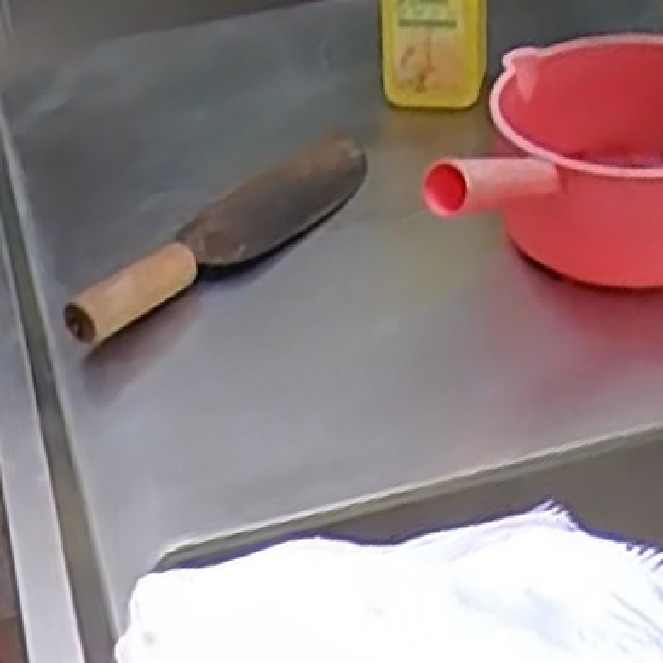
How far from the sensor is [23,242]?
1071 mm

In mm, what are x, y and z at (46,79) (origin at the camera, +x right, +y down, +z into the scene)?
(-290, -257, 1321)

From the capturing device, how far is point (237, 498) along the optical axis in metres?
0.784

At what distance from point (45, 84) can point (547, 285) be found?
1.969 feet

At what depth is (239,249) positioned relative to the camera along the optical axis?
3.312 ft

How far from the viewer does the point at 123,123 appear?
1.231m

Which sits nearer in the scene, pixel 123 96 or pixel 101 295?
pixel 101 295

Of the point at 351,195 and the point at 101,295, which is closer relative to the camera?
the point at 101,295

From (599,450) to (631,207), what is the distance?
18.1 cm

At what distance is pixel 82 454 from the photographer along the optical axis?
0.838 m

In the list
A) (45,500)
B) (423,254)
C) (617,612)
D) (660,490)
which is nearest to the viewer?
(617,612)

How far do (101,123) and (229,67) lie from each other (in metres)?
0.146

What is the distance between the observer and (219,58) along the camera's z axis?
1309mm

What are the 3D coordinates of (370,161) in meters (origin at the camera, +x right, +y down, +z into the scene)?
(0.033, -0.146, 1.120)

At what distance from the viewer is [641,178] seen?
89.3 centimetres

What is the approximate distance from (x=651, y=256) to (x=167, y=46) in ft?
2.057

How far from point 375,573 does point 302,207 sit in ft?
1.884

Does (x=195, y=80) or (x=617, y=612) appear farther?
(x=195, y=80)

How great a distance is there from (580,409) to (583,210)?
14.6 centimetres

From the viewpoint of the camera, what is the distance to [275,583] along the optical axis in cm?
50.1

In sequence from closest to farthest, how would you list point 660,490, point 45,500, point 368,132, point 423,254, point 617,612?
point 617,612 < point 45,500 < point 660,490 < point 423,254 < point 368,132

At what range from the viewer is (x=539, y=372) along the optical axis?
87.7 cm

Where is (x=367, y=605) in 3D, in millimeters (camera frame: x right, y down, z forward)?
(13, 104, 493)
